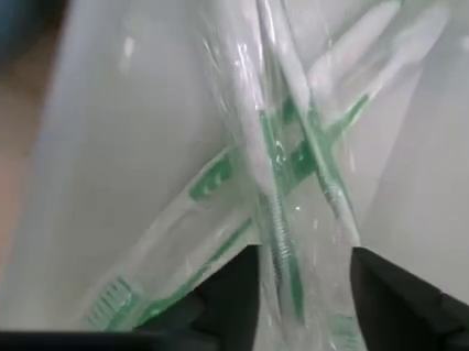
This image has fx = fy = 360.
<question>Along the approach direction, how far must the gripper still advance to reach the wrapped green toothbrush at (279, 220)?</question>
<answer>approx. 2.6 centimetres</answer>
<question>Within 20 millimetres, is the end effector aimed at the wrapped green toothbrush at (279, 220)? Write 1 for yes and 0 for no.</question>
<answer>1</answer>
